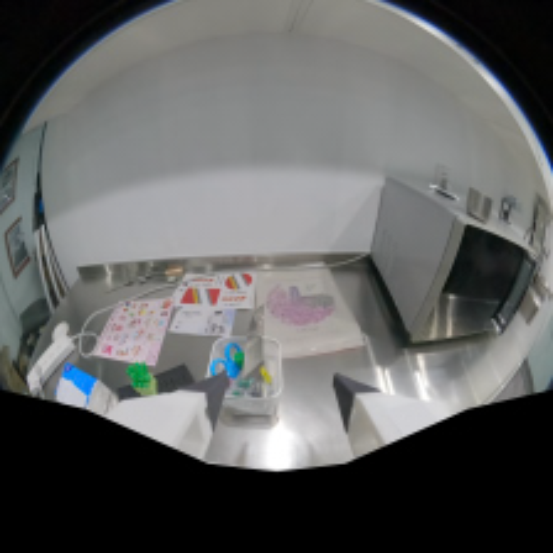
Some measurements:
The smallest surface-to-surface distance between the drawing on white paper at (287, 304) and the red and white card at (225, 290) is 33 millimeters.
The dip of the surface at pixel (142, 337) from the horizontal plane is 0 degrees.
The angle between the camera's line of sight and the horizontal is 35 degrees.
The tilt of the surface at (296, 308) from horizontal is 1 degree.
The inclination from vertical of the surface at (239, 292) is 89 degrees.
